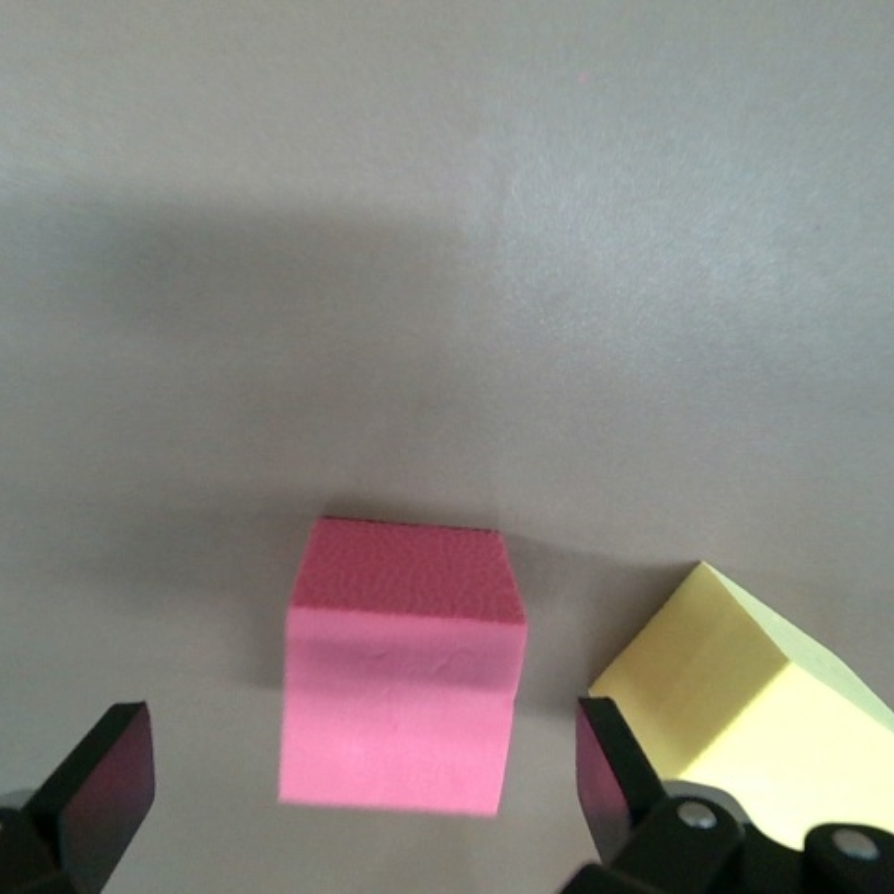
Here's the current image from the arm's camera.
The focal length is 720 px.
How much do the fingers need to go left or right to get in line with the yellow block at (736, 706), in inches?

3.8 inches to the right, more or less.

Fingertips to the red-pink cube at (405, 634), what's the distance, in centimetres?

2.4 centimetres.

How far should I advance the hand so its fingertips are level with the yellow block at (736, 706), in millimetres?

Roughly 20 millimetres.

